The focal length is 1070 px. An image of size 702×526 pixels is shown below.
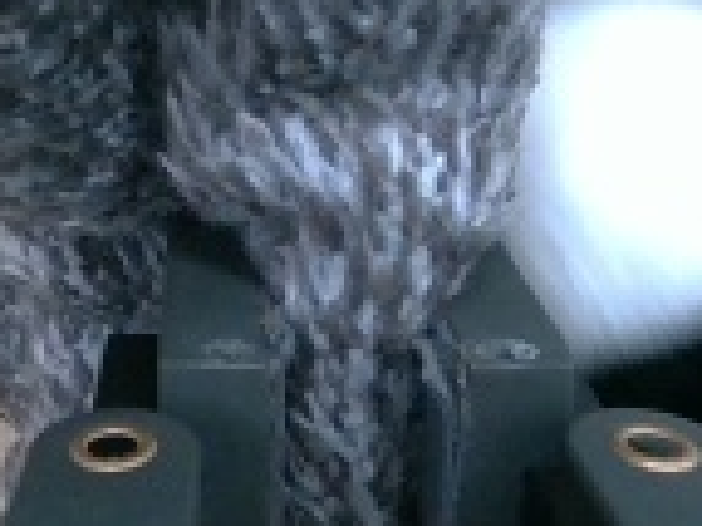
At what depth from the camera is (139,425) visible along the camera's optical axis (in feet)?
0.246

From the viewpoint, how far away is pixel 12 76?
8.3 cm

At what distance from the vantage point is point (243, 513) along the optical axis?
3.14 inches

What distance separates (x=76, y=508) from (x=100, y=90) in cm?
3.8

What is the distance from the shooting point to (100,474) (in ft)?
0.228

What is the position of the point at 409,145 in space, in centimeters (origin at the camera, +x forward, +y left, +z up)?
(8.5, -0.4, 0.9)

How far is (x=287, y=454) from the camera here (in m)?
0.087

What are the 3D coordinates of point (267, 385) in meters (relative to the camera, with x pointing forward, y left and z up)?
(0.079, 0.006, -0.009)

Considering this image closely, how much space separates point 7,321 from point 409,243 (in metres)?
0.057

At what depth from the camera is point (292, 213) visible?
0.085 meters

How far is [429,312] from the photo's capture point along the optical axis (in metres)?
0.087

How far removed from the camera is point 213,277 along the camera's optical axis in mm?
88

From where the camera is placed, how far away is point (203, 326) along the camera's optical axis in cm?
8.2

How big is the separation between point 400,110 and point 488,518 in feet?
0.104

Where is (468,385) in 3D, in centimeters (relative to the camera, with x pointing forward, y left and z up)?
(8.0, -0.8, -0.9)

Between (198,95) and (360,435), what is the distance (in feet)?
0.100

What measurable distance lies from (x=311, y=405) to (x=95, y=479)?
0.022 metres
